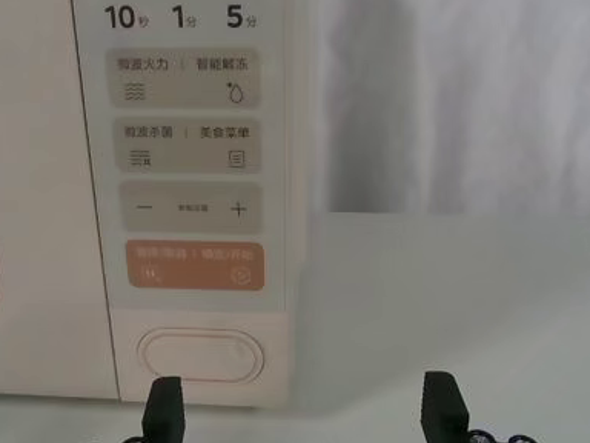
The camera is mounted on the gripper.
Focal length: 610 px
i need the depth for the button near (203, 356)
About 27.6 cm.
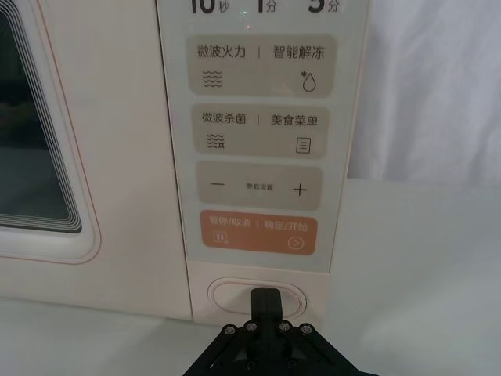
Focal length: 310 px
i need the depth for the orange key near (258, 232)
About 15.8 cm.
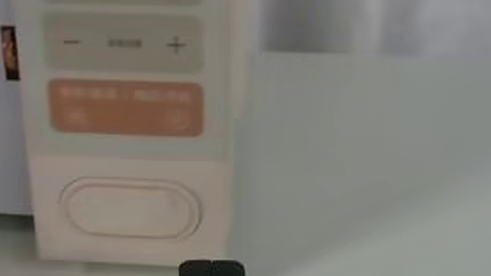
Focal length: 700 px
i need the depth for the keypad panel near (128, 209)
About 28.4 cm.
